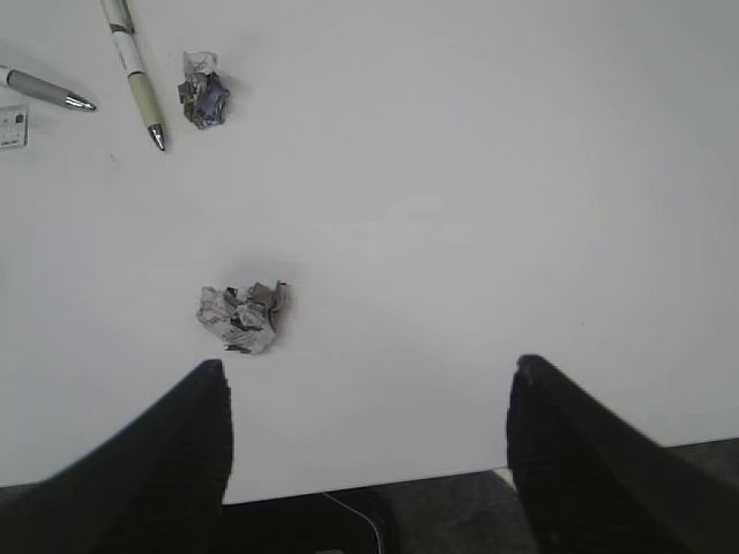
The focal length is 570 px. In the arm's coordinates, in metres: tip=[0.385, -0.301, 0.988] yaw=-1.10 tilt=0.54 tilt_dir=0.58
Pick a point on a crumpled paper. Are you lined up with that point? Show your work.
Crumpled paper: pixel (244, 317)
Going straight down, the gripper lands at: (383, 338)
Gap right in the picture ≈ -0.077 m
Gap up in the picture ≈ 0.012 m
Picture right, in the arm's axes = (cos(yaw), sin(yaw)) = (cos(-1.10), sin(-1.10)) = (0.454, -0.891)
Picture up, in the arm's axes = (-sin(yaw), cos(yaw)) = (0.891, 0.454)
Move = gap right × picture right + gap up × picture up = -0.077 × (0.454, -0.891) + 0.012 × (0.891, 0.454) = (-0.024, 0.074) m
Goal = tip + move = (0.385, -0.301) + (-0.024, 0.074) = (0.361, -0.227) m
Distance to move = √((-0.024)² + 0.074²) = 0.078 m
Lined up (within 0.02 m)? 0.078 ≥ 0.02, so no
